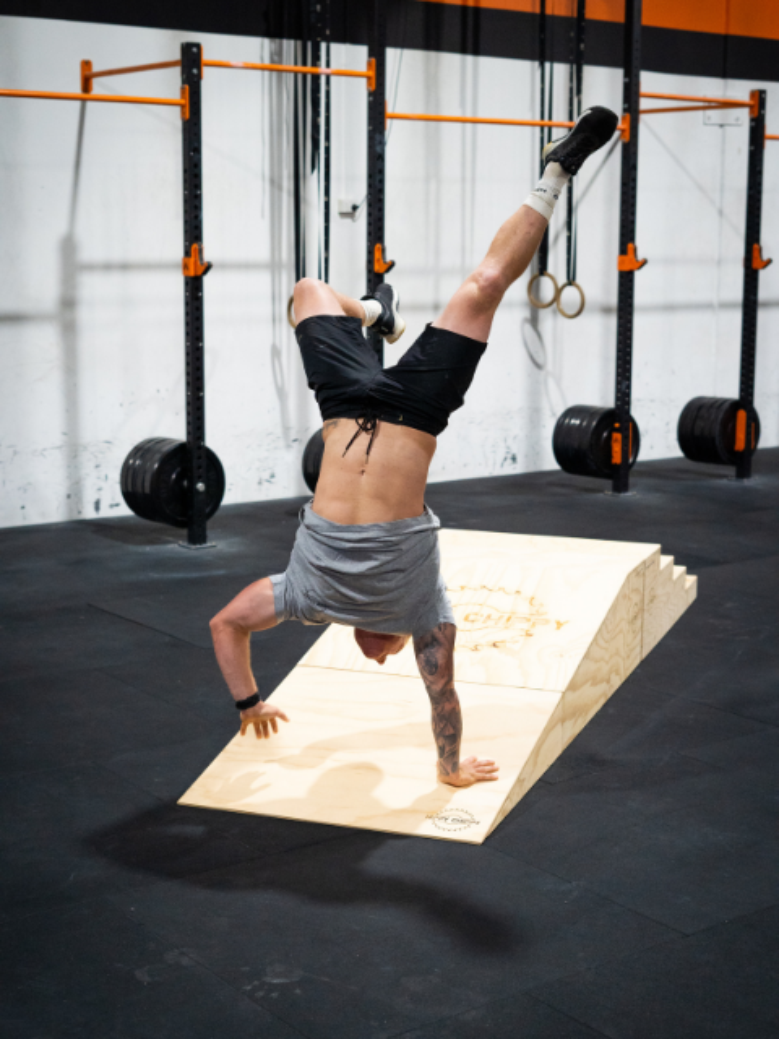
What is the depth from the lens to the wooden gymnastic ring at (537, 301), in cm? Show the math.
Opposite edges: (542, 272), (542, 309)
True span across the line of sight ≈ 25.9 cm
Apparent span = 309 - 272 = 37 px
Focal length ≈ 1240 px
Distance = focal length * true span / apparent span = 1240 * 25.9 / 37 = 868.0 cm
